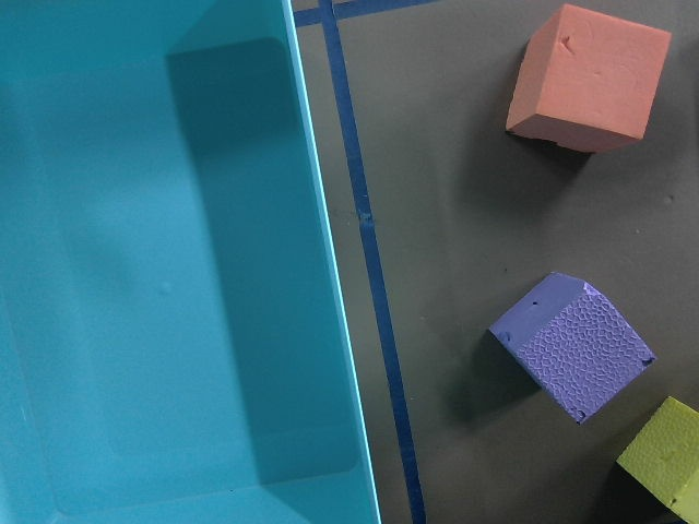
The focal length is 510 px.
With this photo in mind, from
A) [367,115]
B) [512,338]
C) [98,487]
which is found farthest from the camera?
[98,487]

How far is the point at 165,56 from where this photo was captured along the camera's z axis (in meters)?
0.330

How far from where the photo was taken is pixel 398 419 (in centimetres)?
35.8

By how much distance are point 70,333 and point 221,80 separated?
0.200m

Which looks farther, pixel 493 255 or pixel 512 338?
pixel 493 255

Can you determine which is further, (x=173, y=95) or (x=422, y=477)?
(x=422, y=477)

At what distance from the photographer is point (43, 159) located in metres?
0.336

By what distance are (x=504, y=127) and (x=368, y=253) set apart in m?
0.123

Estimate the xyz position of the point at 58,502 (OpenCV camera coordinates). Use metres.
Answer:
(-0.208, 0.170, 0.360)

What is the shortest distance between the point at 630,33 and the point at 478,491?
30.9 cm

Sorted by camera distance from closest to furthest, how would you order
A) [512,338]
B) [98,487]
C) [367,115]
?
[512,338] → [367,115] → [98,487]

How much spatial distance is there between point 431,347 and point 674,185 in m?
0.198

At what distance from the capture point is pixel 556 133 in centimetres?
31.2

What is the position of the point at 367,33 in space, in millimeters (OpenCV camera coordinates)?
(11, -151, 331)

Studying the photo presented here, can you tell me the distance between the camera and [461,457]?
0.362 metres

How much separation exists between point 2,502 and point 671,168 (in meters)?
0.491

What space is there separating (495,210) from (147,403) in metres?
0.274

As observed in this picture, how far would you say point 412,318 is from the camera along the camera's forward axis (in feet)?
1.151

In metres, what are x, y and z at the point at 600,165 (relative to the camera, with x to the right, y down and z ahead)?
(0.168, -0.067, 0.341)

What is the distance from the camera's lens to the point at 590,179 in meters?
0.342

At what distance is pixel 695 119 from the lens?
0.339m

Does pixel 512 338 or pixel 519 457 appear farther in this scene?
pixel 519 457

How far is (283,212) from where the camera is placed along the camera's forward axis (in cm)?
34.2
